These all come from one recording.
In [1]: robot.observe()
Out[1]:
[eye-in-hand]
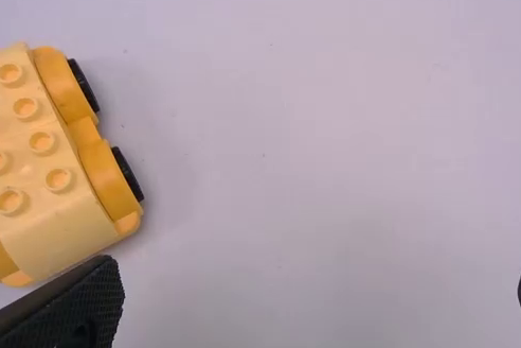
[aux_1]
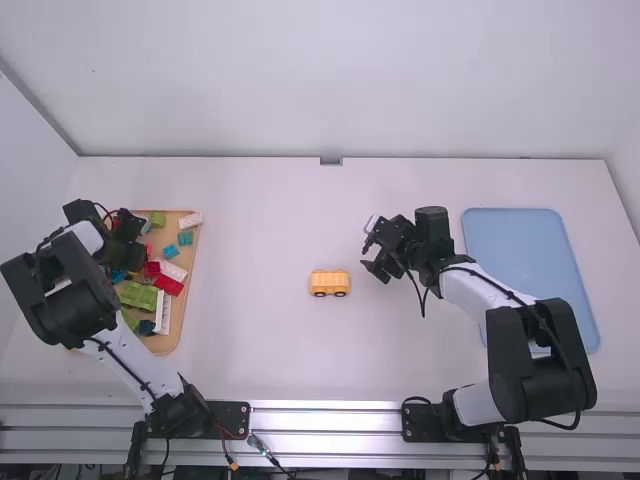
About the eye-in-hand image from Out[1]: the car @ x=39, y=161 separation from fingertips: 12 cm.
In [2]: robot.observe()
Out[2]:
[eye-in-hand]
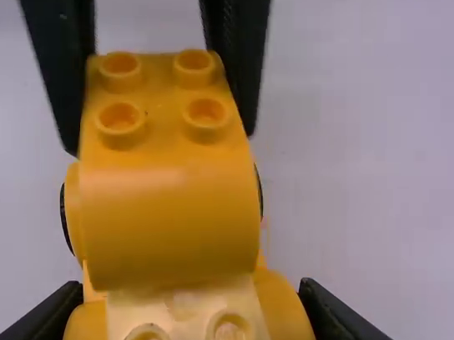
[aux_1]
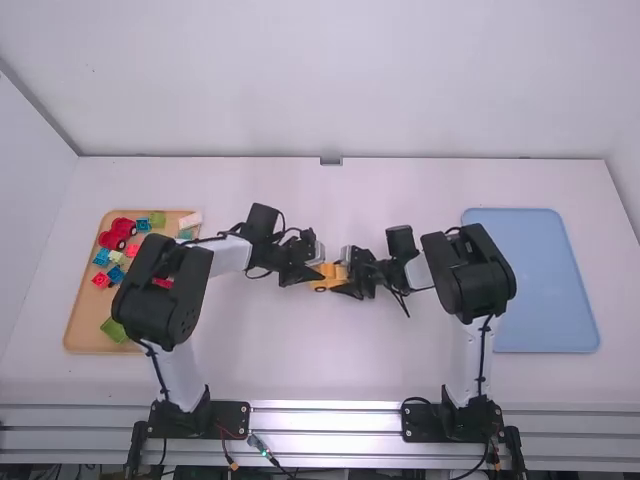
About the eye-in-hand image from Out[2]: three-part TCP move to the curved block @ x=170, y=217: 0 cm to the left / 4 cm up / 2 cm back.
